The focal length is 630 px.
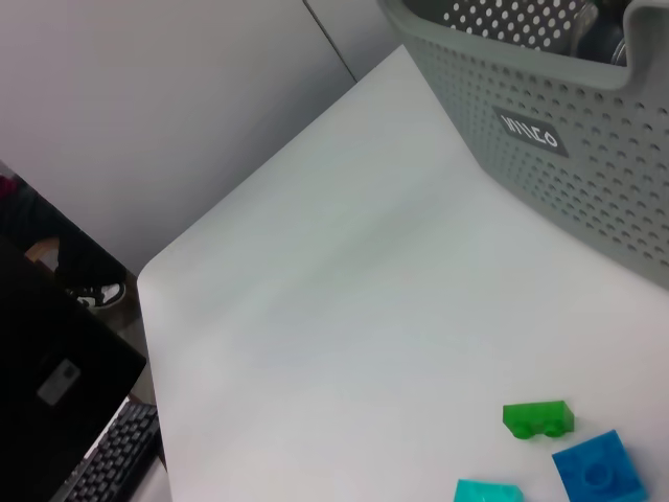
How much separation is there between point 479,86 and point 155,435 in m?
0.68

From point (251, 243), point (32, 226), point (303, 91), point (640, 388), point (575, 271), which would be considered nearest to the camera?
point (640, 388)

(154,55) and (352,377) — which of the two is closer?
(352,377)

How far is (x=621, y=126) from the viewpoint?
246 mm

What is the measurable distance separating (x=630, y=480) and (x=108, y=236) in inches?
27.17

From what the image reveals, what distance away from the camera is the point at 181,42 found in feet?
2.34

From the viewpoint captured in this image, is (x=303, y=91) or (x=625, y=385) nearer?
(x=625, y=385)

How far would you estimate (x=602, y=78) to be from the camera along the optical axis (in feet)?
0.75

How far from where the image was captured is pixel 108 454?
0.87 m

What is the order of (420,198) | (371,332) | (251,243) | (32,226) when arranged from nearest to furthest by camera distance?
(371,332) → (420,198) → (251,243) → (32,226)

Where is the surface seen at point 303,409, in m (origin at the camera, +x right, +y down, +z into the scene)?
(-0.025, 0.105, 0.432)

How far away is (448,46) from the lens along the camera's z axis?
1.069 ft

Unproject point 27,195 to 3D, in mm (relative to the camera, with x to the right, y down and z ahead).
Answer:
(-1013, -195, 2071)

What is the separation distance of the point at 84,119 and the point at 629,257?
0.61 meters

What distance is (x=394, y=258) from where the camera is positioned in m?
0.48

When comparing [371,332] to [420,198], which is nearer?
[371,332]

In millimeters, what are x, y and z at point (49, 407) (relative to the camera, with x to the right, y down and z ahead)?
(-330, 173, 726)

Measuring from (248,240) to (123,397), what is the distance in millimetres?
312

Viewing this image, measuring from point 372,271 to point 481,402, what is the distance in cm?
16.1

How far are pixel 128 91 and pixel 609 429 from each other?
620mm

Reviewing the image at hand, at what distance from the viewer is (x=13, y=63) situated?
0.67 meters

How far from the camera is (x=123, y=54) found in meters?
0.70

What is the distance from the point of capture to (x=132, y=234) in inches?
32.13
